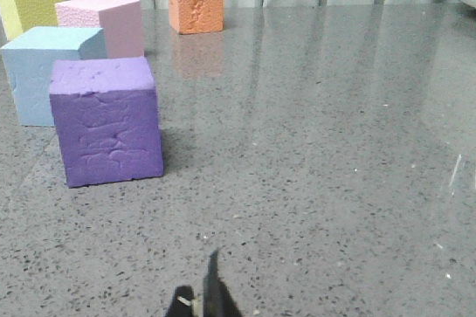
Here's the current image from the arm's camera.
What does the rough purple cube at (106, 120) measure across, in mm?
Around 58 mm, I'd say.
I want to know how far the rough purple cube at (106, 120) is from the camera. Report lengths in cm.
Roughly 24.5 cm.
